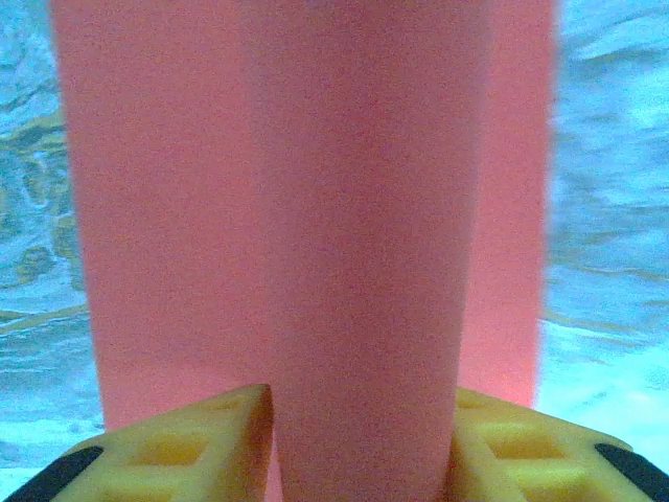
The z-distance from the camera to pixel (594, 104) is 10 cm.
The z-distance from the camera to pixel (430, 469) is 6 cm.
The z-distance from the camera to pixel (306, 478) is 7 cm.
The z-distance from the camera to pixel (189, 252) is 10 cm.
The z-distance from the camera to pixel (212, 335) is 11 cm.
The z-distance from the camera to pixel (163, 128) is 9 cm.
